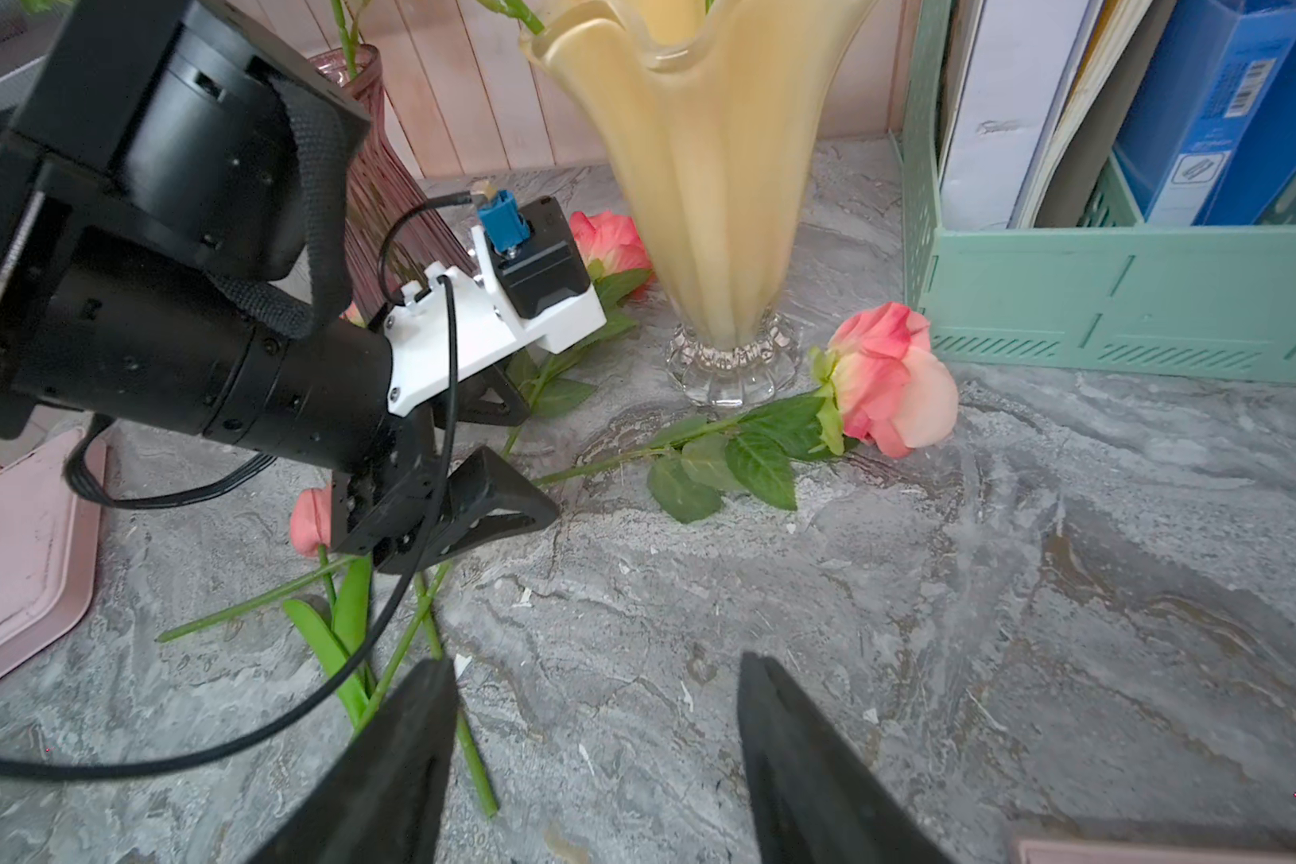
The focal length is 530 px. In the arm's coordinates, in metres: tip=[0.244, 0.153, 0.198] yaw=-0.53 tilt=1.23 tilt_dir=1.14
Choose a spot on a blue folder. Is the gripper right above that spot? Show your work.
Blue folder: at (1205, 35)
Where the gripper would land: (723, 820)
Gap right in the picture ≈ 0.243 m
Gap up in the picture ≈ 0.215 m
Picture right, in the arm's axes = (cos(yaw), sin(yaw)) = (cos(-0.53), sin(-0.53)) = (0.863, -0.506)
Picture up, in the arm's axes = (-sin(yaw), cos(yaw)) = (0.506, 0.863)
Move = gap right × picture right + gap up × picture up = 0.243 × (0.863, -0.506) + 0.215 × (0.506, 0.863) = (0.318, 0.063) m
Goal = tip + move = (0.244, 0.153) + (0.318, 0.063) = (0.562, 0.216) m
Distance to move = √(0.318² + 0.063²) = 0.324 m
Lined up (within 0.02 m)? 0.324 ≥ 0.02, so no
